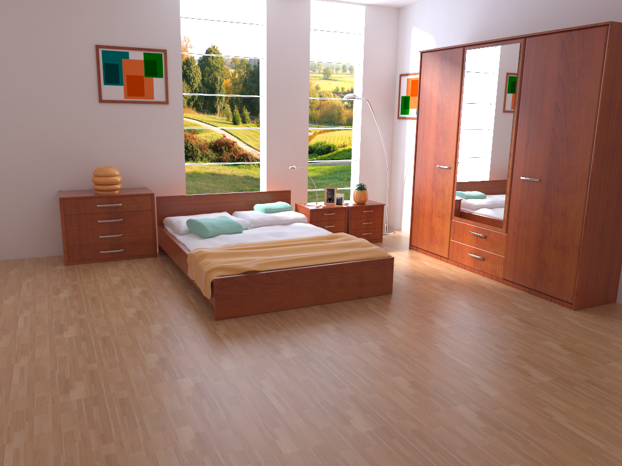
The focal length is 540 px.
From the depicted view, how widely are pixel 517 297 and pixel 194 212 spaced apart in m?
3.11

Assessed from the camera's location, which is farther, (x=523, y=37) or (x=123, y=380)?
(x=523, y=37)

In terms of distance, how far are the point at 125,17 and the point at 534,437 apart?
4.77m

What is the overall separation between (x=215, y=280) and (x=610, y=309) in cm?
288

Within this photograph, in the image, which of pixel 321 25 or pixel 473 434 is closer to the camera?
pixel 473 434

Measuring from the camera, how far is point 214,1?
734 centimetres

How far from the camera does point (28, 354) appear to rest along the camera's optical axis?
3.07 metres

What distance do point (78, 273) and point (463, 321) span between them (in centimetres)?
318

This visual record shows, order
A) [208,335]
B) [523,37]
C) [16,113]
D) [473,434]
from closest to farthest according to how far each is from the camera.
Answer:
[473,434] → [208,335] → [523,37] → [16,113]

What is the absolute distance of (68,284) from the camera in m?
4.31

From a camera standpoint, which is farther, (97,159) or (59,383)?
(97,159)

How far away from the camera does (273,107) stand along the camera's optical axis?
19.1 feet

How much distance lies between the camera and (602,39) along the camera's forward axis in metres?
3.57

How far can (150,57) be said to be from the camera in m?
5.17

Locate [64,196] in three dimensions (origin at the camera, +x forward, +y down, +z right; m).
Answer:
(4.76, -0.32, -2.18)

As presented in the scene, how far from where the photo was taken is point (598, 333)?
352cm

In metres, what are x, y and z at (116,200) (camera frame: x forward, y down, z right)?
(4.92, -0.30, -1.77)

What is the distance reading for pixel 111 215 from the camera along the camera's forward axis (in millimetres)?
4921

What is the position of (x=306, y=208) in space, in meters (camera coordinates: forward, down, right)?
(5.55, -0.25, -0.05)

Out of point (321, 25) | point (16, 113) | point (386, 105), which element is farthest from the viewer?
point (321, 25)

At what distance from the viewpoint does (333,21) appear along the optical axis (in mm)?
7818

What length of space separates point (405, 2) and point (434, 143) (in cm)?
184

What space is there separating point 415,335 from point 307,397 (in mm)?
1047
